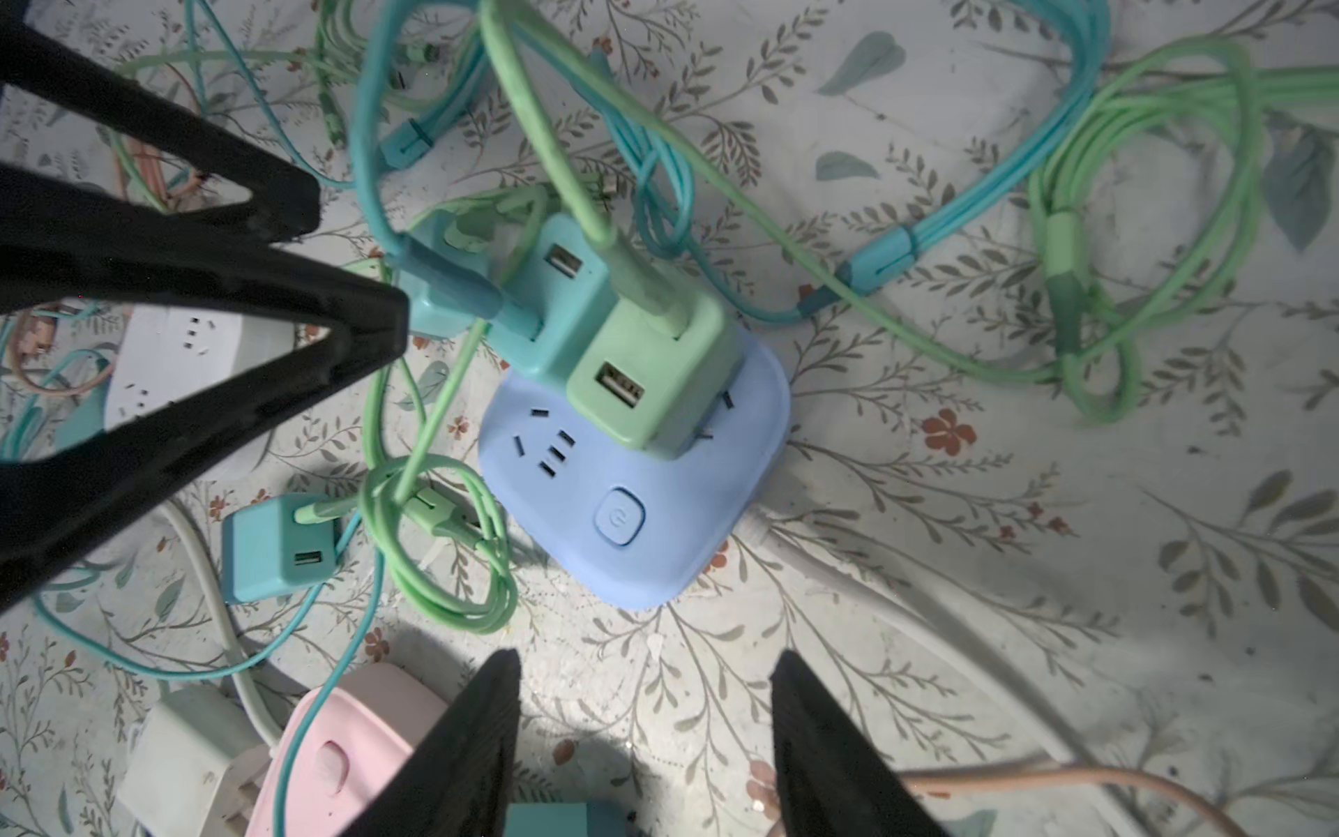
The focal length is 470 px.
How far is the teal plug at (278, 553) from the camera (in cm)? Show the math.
Real size ~ 4.0 cm
Endpoints: (268, 500), (286, 594)
Apparent size = sqrt((286 - 268)**2 + (594 - 500)**2) = 96 px
Distance from the camera = focal length * real size / apparent size = 470 * 4.0 / 96 = 19.6 cm
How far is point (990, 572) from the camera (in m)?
0.147
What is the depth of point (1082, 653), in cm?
13.7
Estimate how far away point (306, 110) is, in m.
0.283
